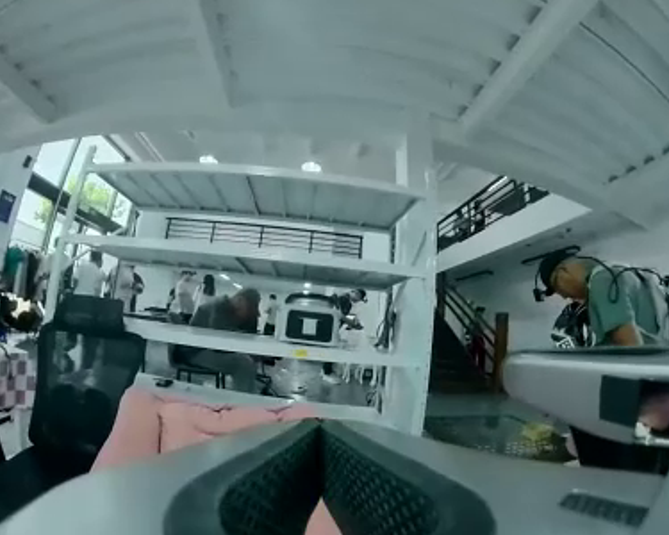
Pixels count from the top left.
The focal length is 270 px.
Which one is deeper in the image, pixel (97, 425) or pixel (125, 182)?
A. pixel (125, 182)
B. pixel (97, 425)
A
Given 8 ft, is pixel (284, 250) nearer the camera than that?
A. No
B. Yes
B
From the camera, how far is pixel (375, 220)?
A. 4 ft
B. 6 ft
B
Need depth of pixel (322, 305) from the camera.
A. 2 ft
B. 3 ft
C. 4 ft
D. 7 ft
C
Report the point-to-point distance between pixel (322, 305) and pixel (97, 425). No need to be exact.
4 ft
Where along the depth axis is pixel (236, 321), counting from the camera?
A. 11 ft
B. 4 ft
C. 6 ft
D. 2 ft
C
